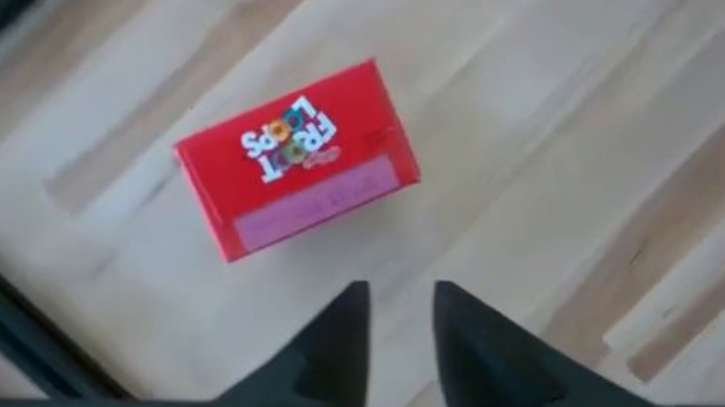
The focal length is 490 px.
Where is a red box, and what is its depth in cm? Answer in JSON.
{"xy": [308, 156], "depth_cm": 15.5}
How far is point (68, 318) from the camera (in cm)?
27.3
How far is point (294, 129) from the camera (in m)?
0.15
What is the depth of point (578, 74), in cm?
28.4
